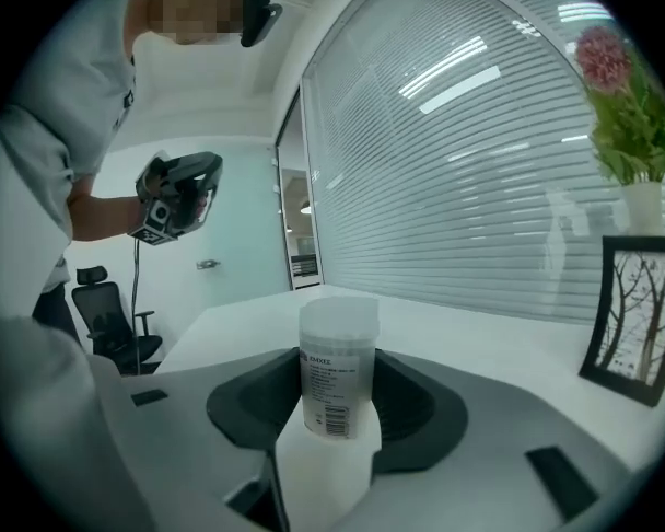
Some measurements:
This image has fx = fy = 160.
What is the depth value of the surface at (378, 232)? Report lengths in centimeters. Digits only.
55.1
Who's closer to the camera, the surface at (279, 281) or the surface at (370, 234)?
surface at (370, 234)
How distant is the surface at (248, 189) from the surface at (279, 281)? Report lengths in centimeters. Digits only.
104.5
